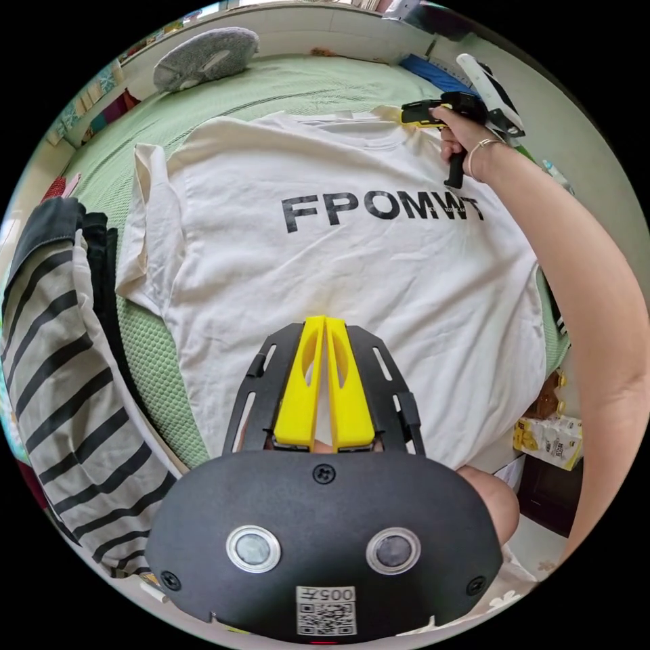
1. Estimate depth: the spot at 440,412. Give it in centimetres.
Maybe 20.6 centimetres.
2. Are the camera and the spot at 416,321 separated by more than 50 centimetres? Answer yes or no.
no
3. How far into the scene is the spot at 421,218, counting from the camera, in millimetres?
It's about 214 millimetres away.
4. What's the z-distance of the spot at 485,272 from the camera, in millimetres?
222 millimetres from the camera.
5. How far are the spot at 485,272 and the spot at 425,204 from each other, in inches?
Somewhere around 5.4 inches.
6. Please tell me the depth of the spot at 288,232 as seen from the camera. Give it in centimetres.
Roughly 19.4 centimetres.
